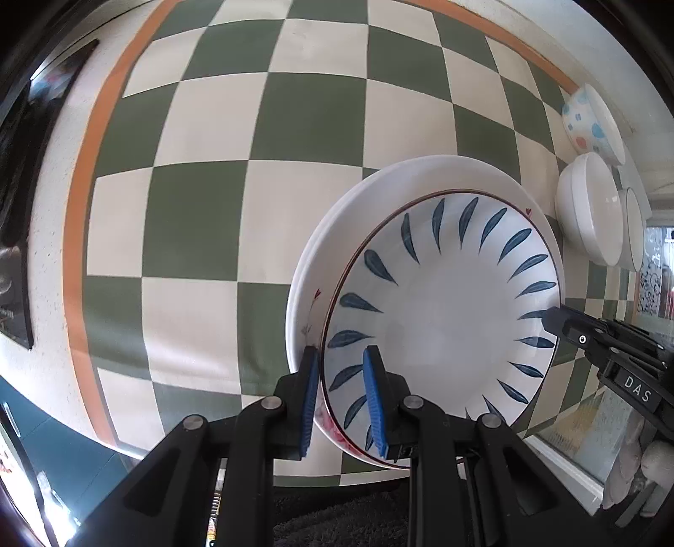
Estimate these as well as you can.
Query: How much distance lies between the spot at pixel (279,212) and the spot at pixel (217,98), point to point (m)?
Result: 0.105 m.
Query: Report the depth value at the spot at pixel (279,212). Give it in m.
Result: 0.151 m.
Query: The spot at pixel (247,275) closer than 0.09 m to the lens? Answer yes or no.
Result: No.
